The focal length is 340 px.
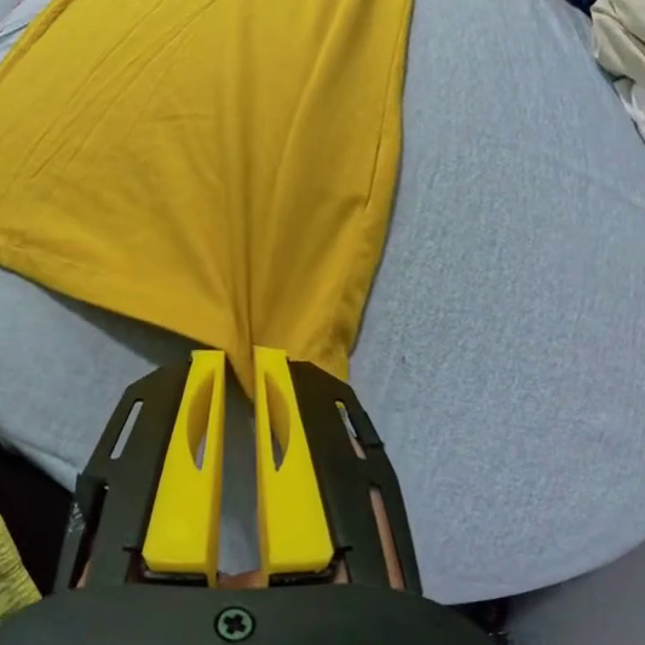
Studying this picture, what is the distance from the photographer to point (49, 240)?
0.20m

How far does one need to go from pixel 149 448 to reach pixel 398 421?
0.14m

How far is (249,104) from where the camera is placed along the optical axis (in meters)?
0.21

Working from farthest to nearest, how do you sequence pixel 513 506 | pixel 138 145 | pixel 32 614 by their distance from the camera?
pixel 138 145 > pixel 513 506 > pixel 32 614

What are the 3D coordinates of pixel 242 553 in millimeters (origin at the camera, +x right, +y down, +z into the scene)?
(-41, 134, 163)

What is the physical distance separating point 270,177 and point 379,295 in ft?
0.32

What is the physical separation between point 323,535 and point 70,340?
0.709 ft

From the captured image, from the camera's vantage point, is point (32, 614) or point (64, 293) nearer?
point (32, 614)

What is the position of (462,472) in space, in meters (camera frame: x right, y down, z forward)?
(0.082, 0.079, 0.172)

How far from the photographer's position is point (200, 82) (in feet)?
0.72

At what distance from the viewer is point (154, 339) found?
0.613 feet

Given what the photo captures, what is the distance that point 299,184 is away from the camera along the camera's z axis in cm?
19.8

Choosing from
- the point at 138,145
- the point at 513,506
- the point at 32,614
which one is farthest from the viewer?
the point at 138,145

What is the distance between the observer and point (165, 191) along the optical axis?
202 mm

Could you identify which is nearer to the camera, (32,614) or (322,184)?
(32,614)

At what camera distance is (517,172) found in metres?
0.20

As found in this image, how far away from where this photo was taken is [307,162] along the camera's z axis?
0.657 feet

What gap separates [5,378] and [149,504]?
0.801 ft

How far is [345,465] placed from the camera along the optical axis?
77 millimetres

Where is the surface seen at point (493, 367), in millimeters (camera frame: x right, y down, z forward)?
(98, 22, 182)

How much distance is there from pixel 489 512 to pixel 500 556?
0.107 ft

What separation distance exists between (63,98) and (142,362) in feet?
0.95

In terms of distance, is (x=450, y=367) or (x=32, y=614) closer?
(x=32, y=614)
